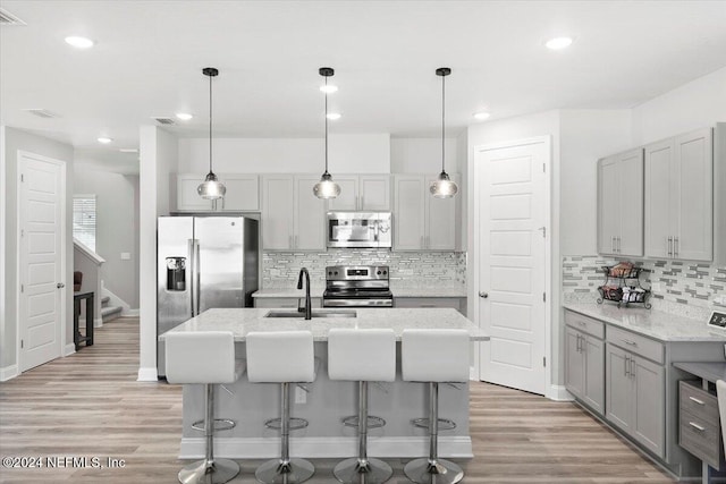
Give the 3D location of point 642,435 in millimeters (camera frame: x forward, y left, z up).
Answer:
(3426, -1854, -1286)

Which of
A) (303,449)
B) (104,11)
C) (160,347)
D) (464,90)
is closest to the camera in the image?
(104,11)

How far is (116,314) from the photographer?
9523 millimetres

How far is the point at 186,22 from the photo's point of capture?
2.88 m

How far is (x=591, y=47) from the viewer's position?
3.24m

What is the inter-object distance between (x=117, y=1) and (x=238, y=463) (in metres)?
2.85

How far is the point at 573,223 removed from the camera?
477 cm

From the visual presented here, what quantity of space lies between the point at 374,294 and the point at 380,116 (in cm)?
185

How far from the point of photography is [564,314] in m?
4.69

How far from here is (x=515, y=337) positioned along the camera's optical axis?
16.5 ft

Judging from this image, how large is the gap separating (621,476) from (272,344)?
232cm

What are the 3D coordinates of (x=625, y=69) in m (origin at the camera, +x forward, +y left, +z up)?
(3.68, -1.87, 1.23)

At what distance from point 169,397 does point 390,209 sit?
2960mm

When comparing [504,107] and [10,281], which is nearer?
[504,107]

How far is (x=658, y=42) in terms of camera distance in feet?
10.4

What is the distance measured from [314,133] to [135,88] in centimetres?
211

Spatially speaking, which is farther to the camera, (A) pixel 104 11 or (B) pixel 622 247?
(B) pixel 622 247

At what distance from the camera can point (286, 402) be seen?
319cm

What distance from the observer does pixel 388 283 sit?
5938 millimetres

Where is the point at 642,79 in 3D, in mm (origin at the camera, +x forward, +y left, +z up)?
(3904, -2113, 1226)

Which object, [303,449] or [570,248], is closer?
[303,449]

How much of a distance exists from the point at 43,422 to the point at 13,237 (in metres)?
2.38

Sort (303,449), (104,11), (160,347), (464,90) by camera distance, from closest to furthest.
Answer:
(104,11) → (303,449) → (464,90) → (160,347)
